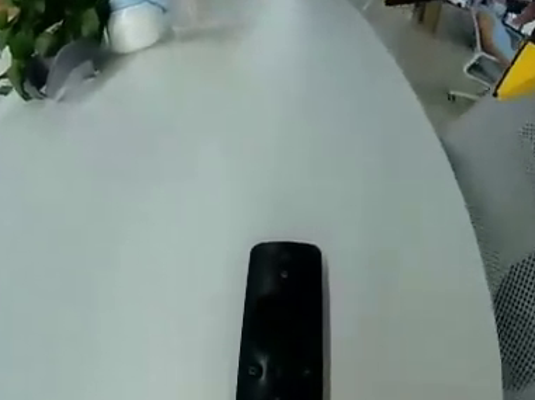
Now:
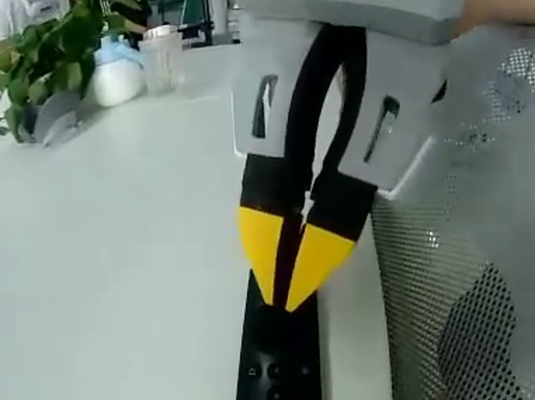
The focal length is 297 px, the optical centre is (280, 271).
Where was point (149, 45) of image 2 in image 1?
out of view
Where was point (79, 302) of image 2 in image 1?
[165, 290]
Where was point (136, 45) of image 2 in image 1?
out of view
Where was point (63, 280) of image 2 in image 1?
[133, 261]
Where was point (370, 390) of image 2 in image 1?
[483, 368]
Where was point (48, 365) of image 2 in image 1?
[139, 374]
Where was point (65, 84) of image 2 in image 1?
[79, 32]
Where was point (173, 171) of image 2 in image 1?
[241, 126]
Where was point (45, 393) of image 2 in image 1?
out of view
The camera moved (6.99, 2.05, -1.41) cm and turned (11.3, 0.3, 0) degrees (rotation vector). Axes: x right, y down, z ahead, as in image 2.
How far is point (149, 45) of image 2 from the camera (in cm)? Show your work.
In image 1: out of view, so can't triangulate
Estimated depth ~ 38.2 cm
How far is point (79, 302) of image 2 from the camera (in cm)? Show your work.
In image 1: (165, 290)
Lens distortion: too large to triangulate
Estimated depth ~ 16.6 cm
